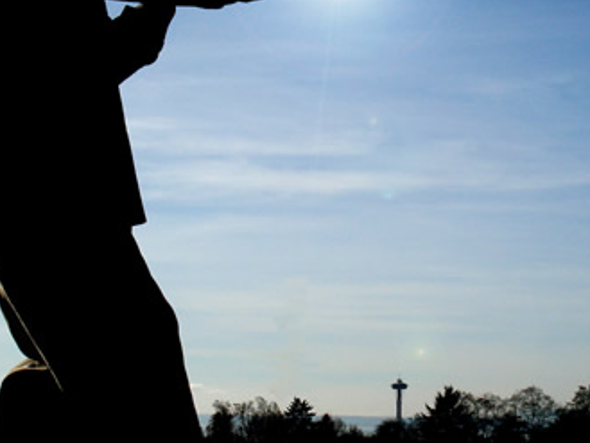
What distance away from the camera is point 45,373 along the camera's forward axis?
3432 millimetres

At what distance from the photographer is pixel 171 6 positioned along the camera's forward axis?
335 cm

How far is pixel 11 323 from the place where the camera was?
342 centimetres

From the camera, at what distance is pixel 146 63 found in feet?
11.2
